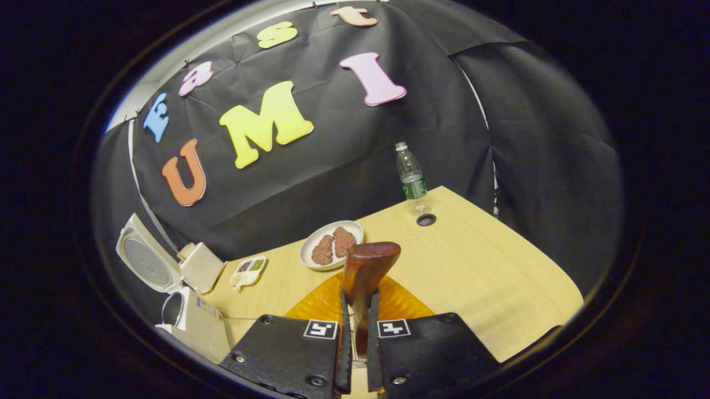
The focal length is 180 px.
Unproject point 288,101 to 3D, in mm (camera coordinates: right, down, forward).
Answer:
(-265, -449, 550)

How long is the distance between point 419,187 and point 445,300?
0.986ft

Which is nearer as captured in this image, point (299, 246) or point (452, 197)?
point (452, 197)

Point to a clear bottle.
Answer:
(411, 177)

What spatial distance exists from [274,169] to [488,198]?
975 mm

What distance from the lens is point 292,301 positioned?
0.336 meters

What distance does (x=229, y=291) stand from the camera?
420 millimetres

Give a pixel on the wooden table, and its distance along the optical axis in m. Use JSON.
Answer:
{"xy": [488, 277], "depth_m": 0.210}

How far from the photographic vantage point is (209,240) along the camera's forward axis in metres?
0.640

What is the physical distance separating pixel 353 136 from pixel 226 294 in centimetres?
78.5

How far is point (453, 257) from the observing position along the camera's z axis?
11.40 inches

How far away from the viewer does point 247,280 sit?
0.442m

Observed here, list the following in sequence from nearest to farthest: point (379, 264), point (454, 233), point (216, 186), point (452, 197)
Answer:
point (379, 264), point (454, 233), point (452, 197), point (216, 186)

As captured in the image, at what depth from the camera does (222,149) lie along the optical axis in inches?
21.98

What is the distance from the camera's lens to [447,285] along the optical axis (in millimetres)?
242

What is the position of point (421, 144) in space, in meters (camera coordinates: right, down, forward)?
(0.246, -0.252, 0.613)

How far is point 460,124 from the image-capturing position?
0.587m

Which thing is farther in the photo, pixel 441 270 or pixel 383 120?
pixel 383 120

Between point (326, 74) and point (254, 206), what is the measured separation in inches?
26.47

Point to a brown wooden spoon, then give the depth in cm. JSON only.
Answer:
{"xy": [369, 263], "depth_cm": 8.4}
